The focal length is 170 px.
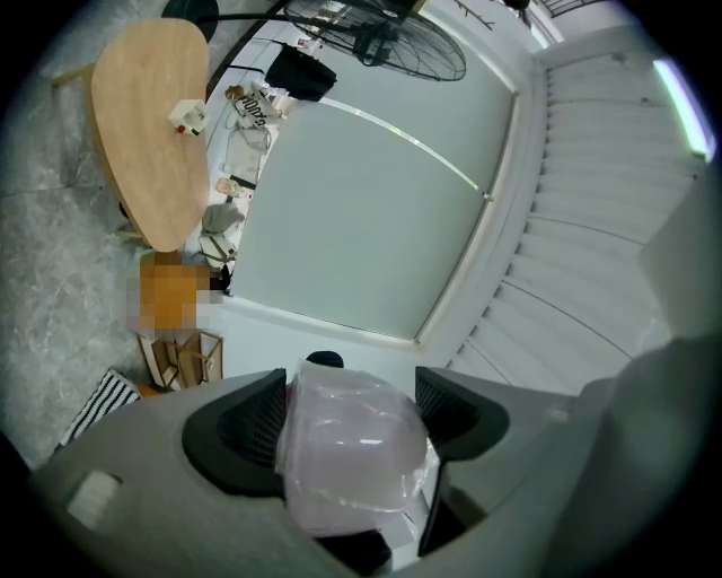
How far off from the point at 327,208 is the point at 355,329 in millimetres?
1143

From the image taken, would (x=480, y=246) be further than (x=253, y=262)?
Yes

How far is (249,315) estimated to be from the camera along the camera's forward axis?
3.932 ft

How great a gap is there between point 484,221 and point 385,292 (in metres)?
1.32

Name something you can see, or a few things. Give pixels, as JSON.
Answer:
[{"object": "wrapped bulb", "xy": [354, 452]}]

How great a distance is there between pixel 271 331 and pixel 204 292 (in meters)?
0.62

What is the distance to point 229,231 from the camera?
39.68 inches

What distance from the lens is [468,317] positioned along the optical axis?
1642 millimetres

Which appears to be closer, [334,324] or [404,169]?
[404,169]

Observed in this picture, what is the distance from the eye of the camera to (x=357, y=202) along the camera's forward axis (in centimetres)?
126.5

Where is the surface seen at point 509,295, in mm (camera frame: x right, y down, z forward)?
(1528, 91, 1389)

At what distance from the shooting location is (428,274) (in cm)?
164.3

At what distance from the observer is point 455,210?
1.46 meters

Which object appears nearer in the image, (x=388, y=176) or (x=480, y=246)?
(x=388, y=176)

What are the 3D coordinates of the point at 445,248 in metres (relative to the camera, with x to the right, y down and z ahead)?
(0.874, -0.377, 1.586)

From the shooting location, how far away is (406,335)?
6.152ft

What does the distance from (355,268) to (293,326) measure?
0.72m

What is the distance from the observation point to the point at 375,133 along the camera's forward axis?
43.19 inches
